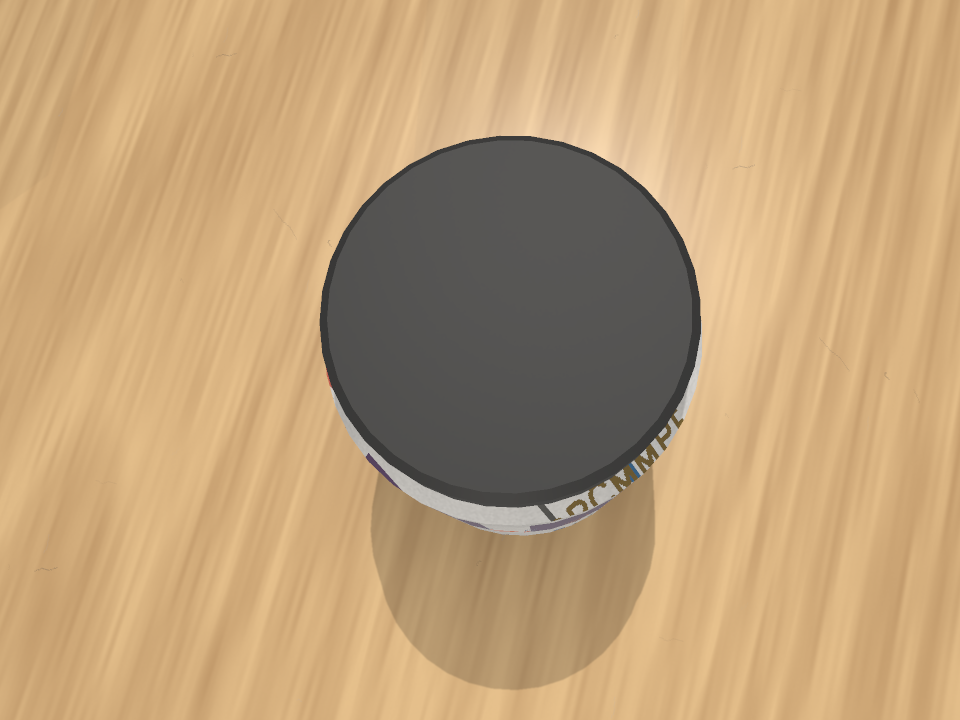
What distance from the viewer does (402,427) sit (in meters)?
0.176

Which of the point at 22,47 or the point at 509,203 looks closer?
the point at 509,203

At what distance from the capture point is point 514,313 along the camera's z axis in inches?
7.07

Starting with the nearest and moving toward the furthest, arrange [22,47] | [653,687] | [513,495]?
1. [513,495]
2. [653,687]
3. [22,47]

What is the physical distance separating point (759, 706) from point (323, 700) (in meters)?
0.131

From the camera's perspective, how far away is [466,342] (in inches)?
7.05

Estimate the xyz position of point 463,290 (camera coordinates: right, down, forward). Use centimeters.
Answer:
(-0.3, -1.4, 18.1)

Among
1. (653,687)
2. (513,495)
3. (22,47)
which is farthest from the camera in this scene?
(22,47)

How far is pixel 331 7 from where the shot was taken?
329mm

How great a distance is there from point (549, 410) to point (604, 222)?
40 mm

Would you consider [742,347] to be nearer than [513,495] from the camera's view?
No

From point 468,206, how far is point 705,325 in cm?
13.5

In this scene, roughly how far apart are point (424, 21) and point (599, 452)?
0.690ft

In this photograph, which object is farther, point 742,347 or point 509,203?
point 742,347

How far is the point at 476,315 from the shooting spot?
18.0 cm

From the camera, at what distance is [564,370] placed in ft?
0.579

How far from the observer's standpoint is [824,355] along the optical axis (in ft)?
0.955

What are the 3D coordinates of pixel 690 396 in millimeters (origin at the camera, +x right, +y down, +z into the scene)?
(45, 8, 193)

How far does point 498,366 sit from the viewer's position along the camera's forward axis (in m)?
0.178

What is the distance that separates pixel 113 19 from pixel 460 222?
221mm

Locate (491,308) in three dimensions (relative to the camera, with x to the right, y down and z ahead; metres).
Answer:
(0.002, -0.010, 0.180)

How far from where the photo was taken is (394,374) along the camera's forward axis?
179 mm

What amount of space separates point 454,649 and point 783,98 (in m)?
0.212
